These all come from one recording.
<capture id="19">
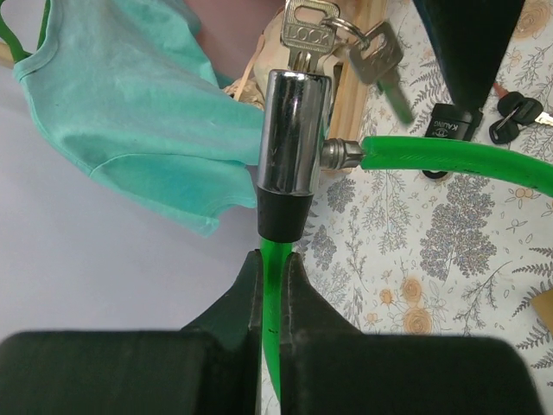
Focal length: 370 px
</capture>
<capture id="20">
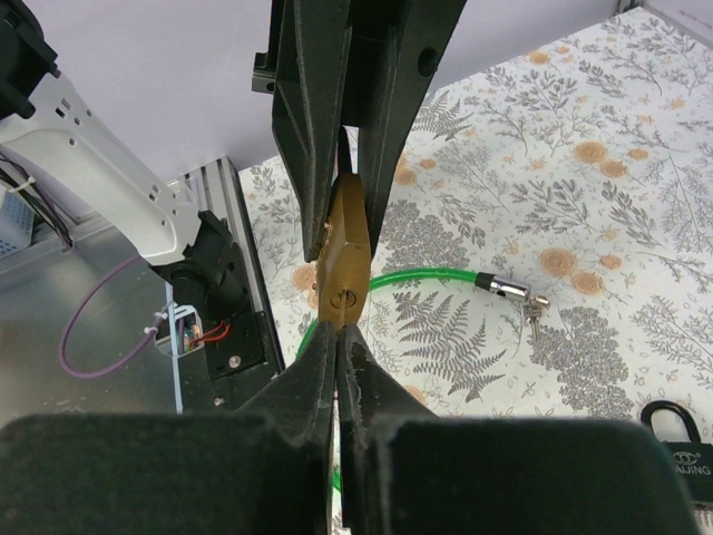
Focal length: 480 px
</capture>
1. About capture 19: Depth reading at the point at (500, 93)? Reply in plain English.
The camera is 41.4 centimeters from the point at (500, 93).
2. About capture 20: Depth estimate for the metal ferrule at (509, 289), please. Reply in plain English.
I'd say 52.9 centimeters.
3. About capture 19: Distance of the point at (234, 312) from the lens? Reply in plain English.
8.6 centimeters, roughly.
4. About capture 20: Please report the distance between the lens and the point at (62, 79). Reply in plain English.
It's roughly 38.0 centimeters from the lens.
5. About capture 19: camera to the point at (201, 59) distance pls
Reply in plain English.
Close to 64.5 centimeters.
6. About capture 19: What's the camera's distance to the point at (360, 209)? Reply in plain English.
That's 55.1 centimeters.
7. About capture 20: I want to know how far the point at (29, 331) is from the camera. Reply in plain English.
Roughly 68.6 centimeters from the viewpoint.
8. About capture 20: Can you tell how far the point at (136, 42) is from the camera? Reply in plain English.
It's about 63.9 centimeters away.
